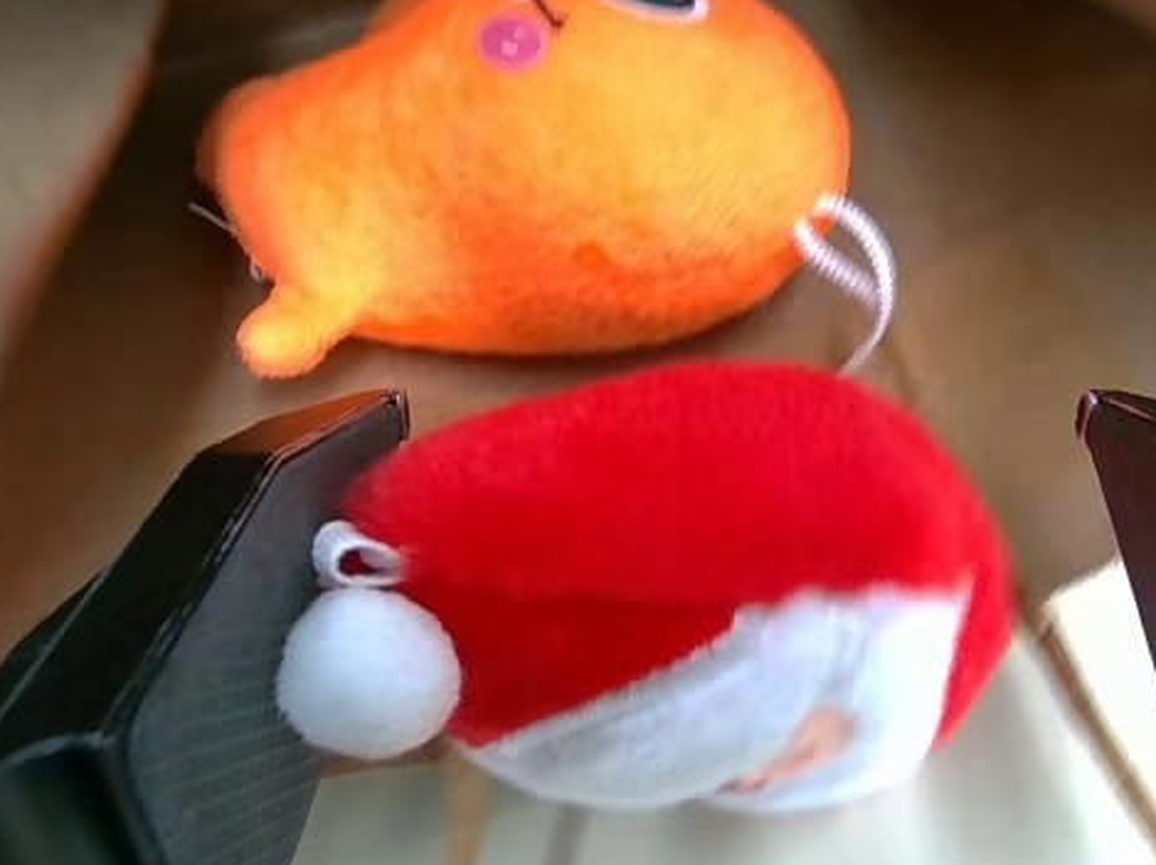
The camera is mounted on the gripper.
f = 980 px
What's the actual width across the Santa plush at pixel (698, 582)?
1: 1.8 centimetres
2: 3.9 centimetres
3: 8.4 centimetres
2
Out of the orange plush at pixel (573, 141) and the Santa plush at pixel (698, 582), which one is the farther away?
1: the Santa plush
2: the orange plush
2
